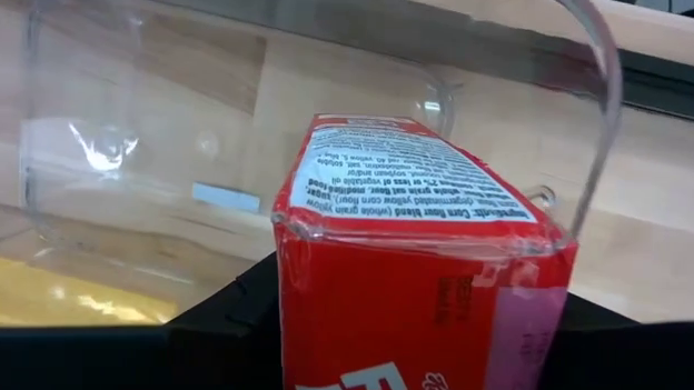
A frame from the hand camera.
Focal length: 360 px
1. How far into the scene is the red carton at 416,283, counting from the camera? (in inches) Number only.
2.0
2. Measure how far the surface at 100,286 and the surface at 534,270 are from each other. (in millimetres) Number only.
249
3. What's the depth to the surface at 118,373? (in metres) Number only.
0.034
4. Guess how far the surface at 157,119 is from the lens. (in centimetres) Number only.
19.3
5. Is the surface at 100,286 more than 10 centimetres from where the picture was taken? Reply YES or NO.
YES
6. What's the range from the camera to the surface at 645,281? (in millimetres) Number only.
193
